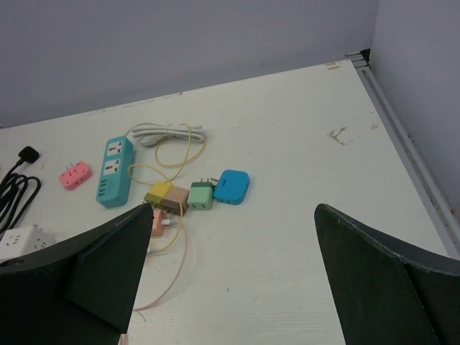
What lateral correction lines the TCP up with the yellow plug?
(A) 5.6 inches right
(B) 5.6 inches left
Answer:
B
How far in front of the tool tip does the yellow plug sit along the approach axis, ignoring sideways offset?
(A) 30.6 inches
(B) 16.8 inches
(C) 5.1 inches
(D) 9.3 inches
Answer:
D
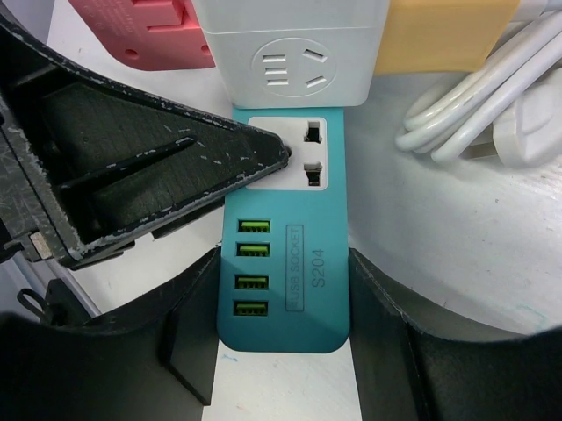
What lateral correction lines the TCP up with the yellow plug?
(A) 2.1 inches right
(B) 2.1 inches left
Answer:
A
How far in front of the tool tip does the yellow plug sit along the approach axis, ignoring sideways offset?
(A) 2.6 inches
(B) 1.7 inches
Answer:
B
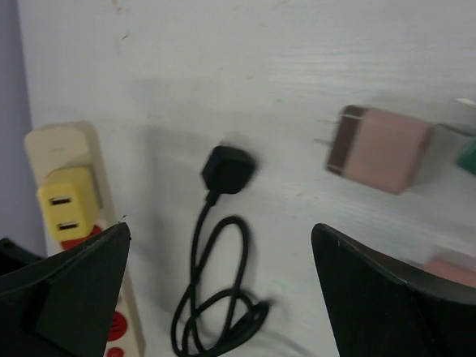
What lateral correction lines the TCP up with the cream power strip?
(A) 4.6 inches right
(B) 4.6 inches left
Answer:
B
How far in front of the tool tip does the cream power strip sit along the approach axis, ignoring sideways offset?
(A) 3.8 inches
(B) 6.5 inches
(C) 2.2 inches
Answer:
A
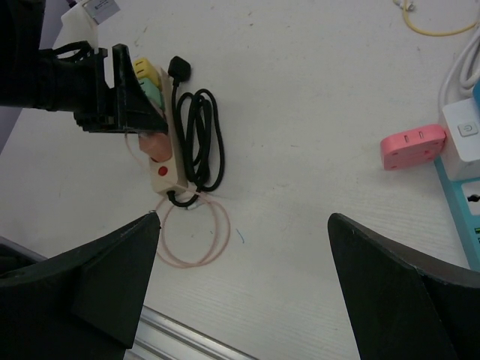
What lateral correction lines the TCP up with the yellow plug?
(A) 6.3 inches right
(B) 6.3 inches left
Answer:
B
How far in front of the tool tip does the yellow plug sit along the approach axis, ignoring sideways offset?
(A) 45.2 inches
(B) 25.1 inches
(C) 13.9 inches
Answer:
C
